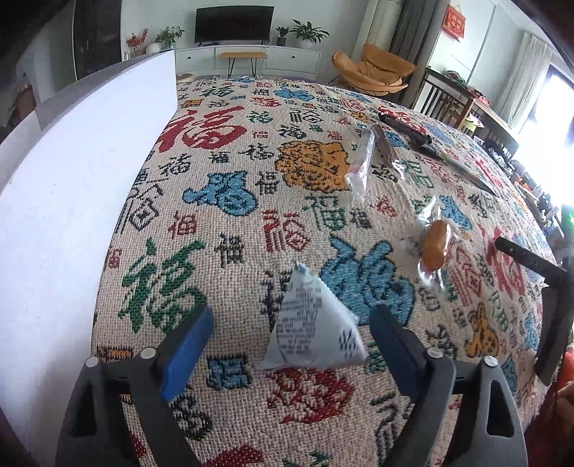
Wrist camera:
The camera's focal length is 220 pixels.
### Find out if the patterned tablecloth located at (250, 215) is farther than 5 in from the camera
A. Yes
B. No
A

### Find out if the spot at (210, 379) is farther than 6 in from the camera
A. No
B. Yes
A

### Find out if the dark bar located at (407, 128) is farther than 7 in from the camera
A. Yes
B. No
A

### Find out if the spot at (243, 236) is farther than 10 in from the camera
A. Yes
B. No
B

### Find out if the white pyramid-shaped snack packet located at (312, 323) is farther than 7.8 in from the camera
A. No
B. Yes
A

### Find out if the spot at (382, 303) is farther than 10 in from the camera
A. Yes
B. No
B

